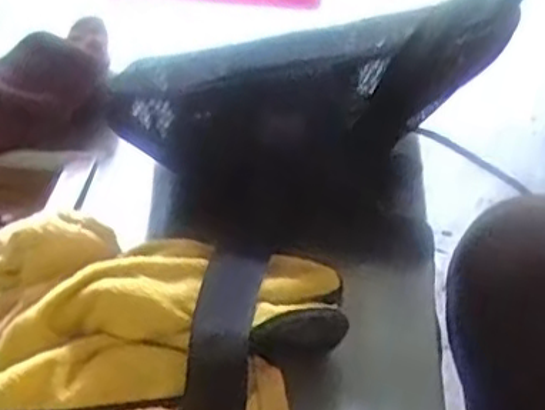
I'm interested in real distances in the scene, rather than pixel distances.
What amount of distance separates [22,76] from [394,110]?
298 millimetres

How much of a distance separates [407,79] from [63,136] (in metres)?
0.269

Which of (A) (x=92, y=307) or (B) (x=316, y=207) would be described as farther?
(B) (x=316, y=207)

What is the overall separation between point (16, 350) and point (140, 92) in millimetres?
243

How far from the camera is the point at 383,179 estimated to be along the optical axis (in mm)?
591

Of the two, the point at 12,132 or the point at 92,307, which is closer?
the point at 92,307

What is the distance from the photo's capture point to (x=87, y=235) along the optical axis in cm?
44.5

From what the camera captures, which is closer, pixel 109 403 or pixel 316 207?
pixel 109 403

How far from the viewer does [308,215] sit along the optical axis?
629 millimetres

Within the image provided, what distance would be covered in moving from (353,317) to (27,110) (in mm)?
291

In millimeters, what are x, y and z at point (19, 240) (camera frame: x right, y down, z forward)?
(-136, 19, 429)

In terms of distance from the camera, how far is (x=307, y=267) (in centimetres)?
47.1

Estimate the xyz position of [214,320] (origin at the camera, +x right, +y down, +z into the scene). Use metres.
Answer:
(-0.043, 0.085, 0.590)

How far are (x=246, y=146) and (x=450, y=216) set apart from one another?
0.859m

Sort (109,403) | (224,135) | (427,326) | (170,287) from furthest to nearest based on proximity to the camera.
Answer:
(224,135), (427,326), (170,287), (109,403)

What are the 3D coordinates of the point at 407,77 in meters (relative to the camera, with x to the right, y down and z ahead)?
(0.105, -0.099, 0.622)

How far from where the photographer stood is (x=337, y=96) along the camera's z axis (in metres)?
0.560

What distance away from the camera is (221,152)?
23.60 inches

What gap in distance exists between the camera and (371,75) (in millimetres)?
572

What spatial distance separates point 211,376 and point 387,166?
0.670 ft

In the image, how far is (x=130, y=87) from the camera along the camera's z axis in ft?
1.928

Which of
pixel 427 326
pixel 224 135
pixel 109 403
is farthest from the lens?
pixel 224 135

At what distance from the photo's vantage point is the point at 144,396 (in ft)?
1.282
